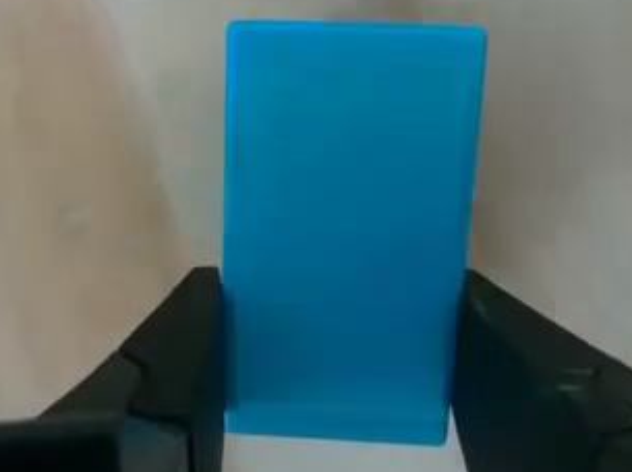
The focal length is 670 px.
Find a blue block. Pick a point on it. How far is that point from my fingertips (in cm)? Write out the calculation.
Where the fingertips would meet: at (358, 299), depth ≈ 11.0 cm
Blue block: at (353, 94), depth ≈ 8.8 cm
Ahead = object depth - fingertip depth = 8.8 - 11.0 = -2.2 cm
Right of the fingertips ≈ -0.3 cm
Down from the fingertips ≈ -3.1 cm
Straight-line distance = √(ahead² + right² + down²) = √((-2.2)² + (-0.3)² + (-3.1)²) = 3.8 cm
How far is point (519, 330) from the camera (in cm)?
8.3
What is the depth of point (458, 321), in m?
0.09
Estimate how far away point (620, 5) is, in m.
0.12
